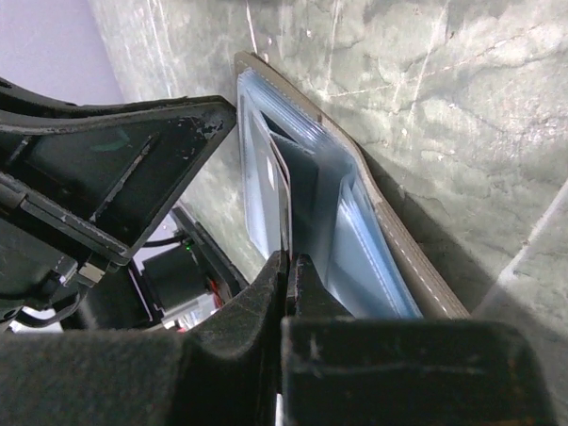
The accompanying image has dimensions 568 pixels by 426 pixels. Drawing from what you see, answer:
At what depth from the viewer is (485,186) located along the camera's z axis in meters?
0.09

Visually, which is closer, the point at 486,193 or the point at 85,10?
the point at 486,193

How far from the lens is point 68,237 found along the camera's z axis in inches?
7.44

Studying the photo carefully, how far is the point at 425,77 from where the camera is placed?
0.09 meters

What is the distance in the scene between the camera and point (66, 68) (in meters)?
0.59

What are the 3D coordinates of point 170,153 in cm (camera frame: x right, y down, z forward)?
(-5.2, -2.8, 19.3)

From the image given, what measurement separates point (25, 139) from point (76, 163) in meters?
0.02

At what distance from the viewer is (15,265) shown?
0.19m

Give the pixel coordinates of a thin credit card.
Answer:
(284, 210)

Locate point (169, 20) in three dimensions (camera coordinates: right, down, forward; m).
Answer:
(-0.071, -0.121, 0.259)

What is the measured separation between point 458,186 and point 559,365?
4.8cm

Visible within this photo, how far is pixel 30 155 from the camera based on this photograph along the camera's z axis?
18.0 centimetres

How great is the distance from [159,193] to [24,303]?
9.3 centimetres

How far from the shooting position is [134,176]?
192 mm

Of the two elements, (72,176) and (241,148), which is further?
(241,148)

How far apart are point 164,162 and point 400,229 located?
119mm

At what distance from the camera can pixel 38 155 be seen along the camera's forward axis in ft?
0.59

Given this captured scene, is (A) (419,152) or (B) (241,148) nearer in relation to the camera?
(A) (419,152)
